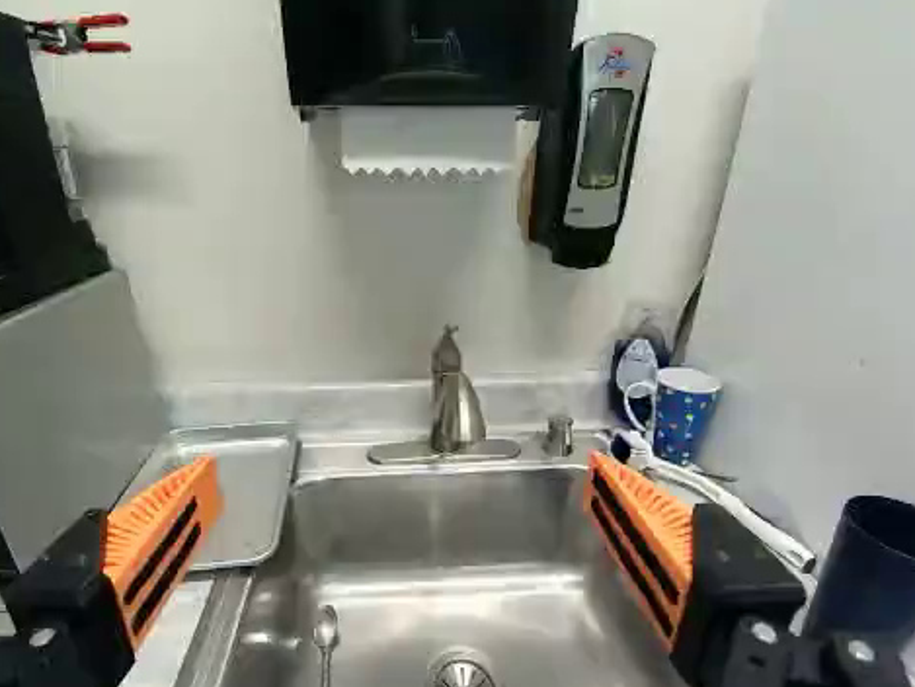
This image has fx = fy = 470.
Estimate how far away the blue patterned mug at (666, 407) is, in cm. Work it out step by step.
True size: about 13.1 cm
Edges: (652, 444), (682, 368)
Size in the image = sqrt((682 - 652)^2 + (444 - 368)^2) = 82 px
Depth = focal length * true size / size in the image = 470 * 13.1 / 82 = 75.1 cm
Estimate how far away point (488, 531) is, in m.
0.783
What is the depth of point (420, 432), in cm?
85.0
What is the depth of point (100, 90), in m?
0.647
